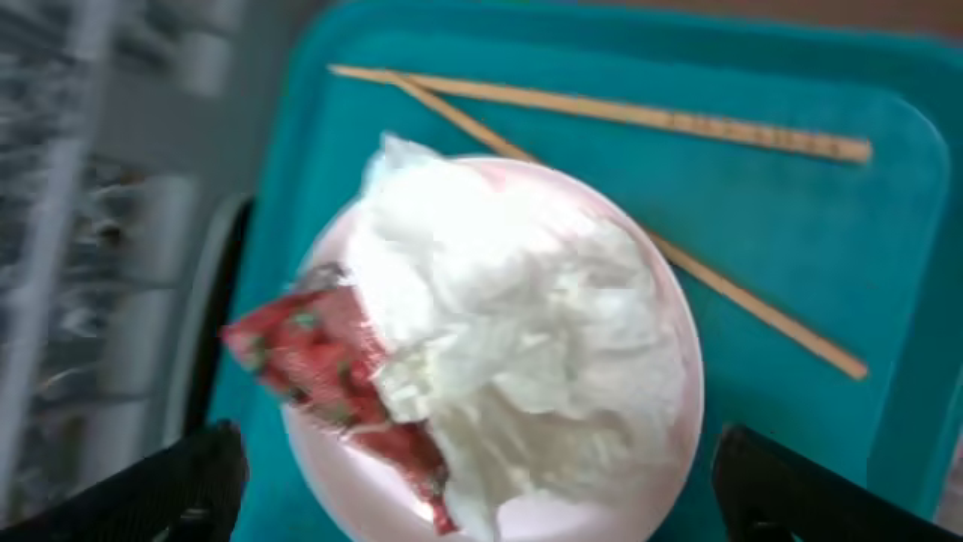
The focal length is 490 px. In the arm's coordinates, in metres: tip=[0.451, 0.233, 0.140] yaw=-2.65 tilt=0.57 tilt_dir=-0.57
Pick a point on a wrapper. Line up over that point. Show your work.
Wrapper: pixel (324, 369)
Going straight down, the gripper lands at: (557, 372)
Error right in the picture ≈ -0.100 m
Error up in the picture ≈ -0.002 m
Picture right, in the arm's axes = (cos(yaw), sin(yaw)) = (cos(-2.65), sin(-2.65)) = (-0.882, -0.472)
Picture up, in the arm's axes = (-sin(yaw), cos(yaw)) = (0.472, -0.882)
Move = error right * picture right + error up * picture up = -0.100 * (-0.882, -0.472) + (-0.002) * (0.472, -0.882) = (0.087, 0.049) m
New position = tip + move = (0.451, 0.233) + (0.087, 0.049) = (0.538, 0.282) m
Distance to move = sqrt(0.087^2 + 0.049^2) = 0.100 m
Lined up before moving (within 0.02 m)? 0.100 >= 0.02, so no
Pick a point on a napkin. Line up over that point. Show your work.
Napkin: pixel (512, 318)
Going straight down, the gripper lands at: (557, 372)
Error right in the picture ≈ -0.018 m
Error up in the picture ≈ 0.021 m
Picture right, in the arm's axes = (cos(yaw), sin(yaw)) = (cos(-2.65), sin(-2.65)) = (-0.882, -0.472)
Picture up, in the arm's axes = (-sin(yaw), cos(yaw)) = (0.472, -0.882)
Move = error right * picture right + error up * picture up = -0.018 * (-0.882, -0.472) + 0.021 * (0.472, -0.882) = (0.026, -0.010) m
New position = tip + move = (0.451, 0.233) + (0.026, -0.010) = (0.477, 0.223) m
Distance to move = sqrt(0.026^2 + (-0.010)^2) = 0.028 m
Lined up before moving (within 0.02 m)? 0.028 >= 0.02, so no
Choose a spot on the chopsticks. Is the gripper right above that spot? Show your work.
Chopsticks: pixel (632, 112)
Going straight down, the gripper lands at: (557, 372)
Error right in the picture ≈ 0.031 m
Error up in the picture ≈ 0.108 m
Picture right, in the arm's axes = (cos(yaw), sin(yaw)) = (cos(-2.65), sin(-2.65)) = (-0.882, -0.472)
Picture up, in the arm's axes = (-sin(yaw), cos(yaw)) = (0.472, -0.882)
Move = error right * picture right + error up * picture up = 0.031 * (-0.882, -0.472) + 0.108 * (0.472, -0.882) = (0.024, -0.110) m
New position = tip + move = (0.451, 0.233) + (0.024, -0.110) = (0.475, 0.123) m
Distance to move = sqrt(0.024^2 + (-0.110)^2) = 0.113 m
Lined up (within 0.02 m)? 0.113 >= 0.02, so no
